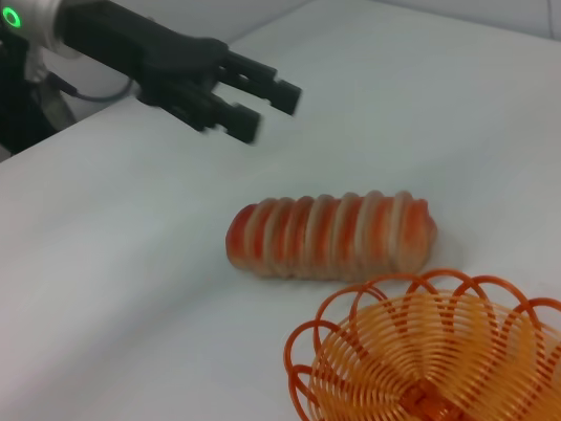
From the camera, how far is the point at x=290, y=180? 53.4 cm
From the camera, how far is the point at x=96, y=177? 67.8 cm
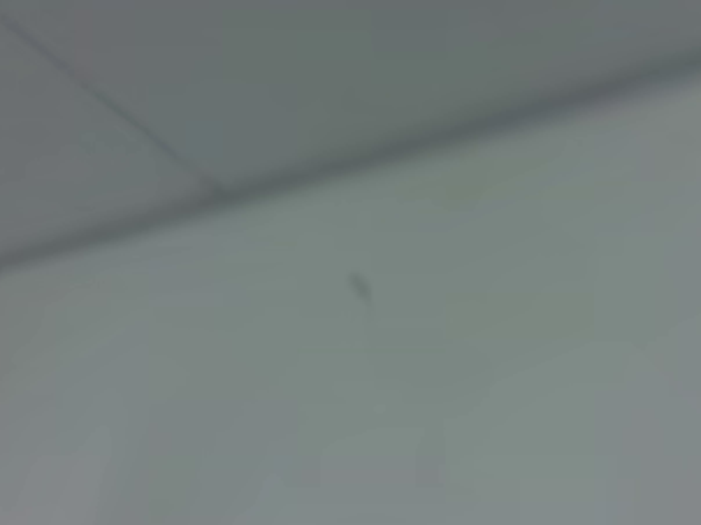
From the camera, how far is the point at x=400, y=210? 50.0 cm
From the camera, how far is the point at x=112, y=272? 63.6 cm
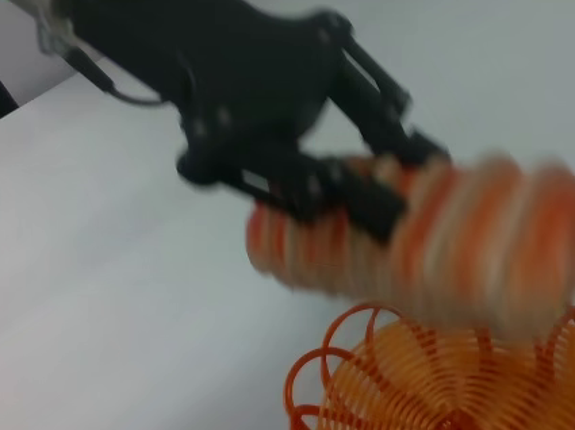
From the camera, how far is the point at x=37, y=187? 68.6 cm
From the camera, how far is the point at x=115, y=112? 74.1 cm
